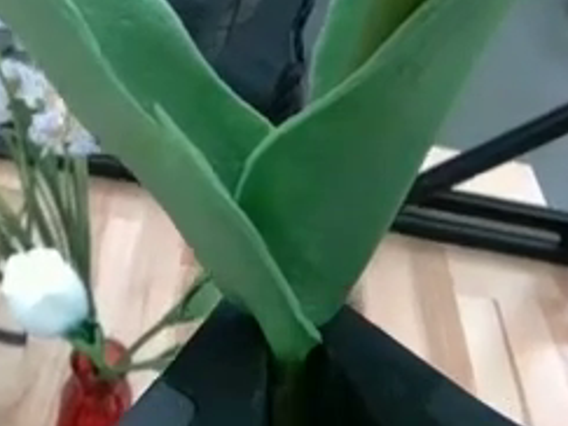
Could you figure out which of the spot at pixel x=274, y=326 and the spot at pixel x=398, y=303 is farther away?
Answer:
The spot at pixel x=398, y=303.
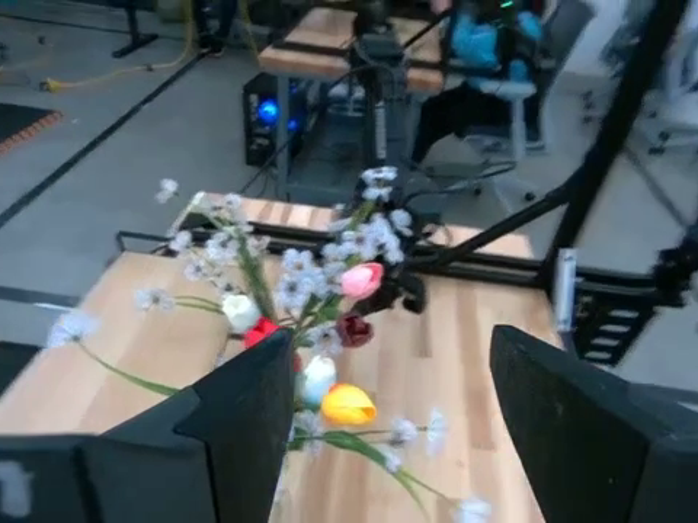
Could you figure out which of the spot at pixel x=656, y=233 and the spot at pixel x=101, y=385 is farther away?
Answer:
The spot at pixel x=656, y=233.
